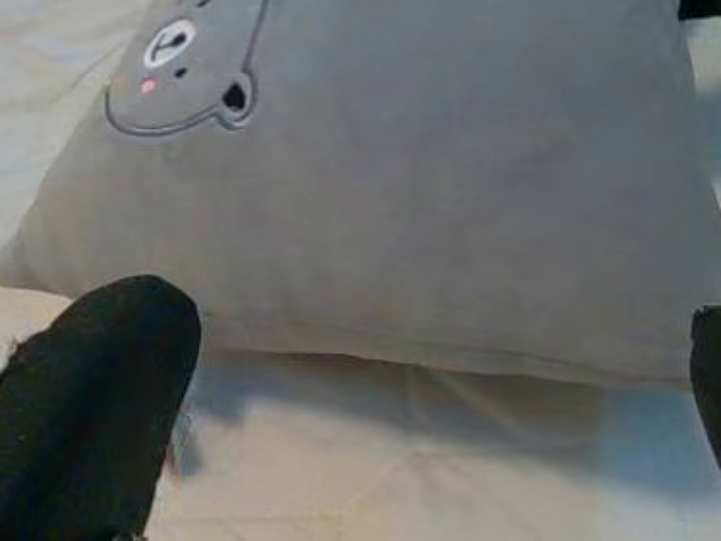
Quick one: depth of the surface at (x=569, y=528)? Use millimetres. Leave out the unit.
274
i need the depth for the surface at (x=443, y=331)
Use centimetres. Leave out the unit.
23.1
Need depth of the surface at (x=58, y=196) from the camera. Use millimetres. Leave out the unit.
268
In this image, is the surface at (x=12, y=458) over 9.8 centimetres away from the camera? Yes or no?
no
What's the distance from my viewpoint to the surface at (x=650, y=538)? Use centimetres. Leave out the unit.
26.8
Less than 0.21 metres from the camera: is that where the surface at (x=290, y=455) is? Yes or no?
no
